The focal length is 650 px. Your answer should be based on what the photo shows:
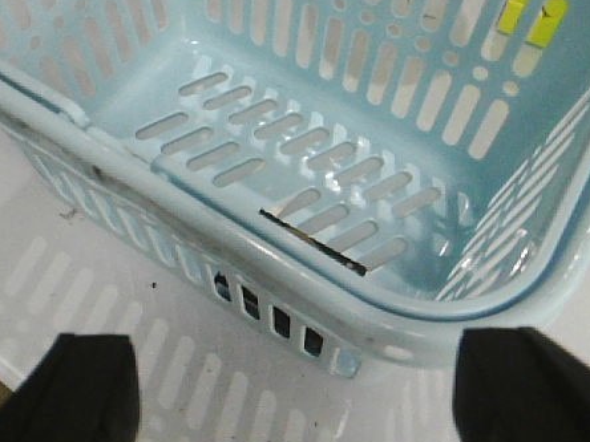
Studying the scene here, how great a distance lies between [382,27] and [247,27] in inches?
4.26

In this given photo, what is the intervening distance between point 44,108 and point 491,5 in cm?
23.1

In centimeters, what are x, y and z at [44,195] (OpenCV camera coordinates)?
(-16.4, -1.7, 42.7)

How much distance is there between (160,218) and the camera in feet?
0.742

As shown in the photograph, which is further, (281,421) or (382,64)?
(382,64)

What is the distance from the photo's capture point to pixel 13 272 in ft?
1.314

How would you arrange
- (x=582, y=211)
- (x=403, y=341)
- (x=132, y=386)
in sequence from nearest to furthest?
(x=132, y=386)
(x=403, y=341)
(x=582, y=211)

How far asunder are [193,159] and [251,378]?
0.151 m

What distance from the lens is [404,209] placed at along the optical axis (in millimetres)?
431

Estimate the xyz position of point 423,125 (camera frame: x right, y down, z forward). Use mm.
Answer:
(85, -63, 432)

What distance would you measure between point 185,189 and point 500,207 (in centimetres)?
20.1

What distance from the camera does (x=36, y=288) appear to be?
0.397 metres

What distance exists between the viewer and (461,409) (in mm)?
110

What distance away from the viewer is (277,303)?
0.223 meters

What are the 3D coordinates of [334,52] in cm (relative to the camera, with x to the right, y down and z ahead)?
(2.6, -11.1, 42.9)

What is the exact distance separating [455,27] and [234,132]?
0.539 ft

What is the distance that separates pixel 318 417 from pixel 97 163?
211mm

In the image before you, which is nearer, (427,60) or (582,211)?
(582,211)

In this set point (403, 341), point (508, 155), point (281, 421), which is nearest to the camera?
point (403, 341)

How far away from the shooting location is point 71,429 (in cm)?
8.6

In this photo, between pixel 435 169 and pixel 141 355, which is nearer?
pixel 141 355

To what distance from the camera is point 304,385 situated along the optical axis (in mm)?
379

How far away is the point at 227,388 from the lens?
0.375 metres
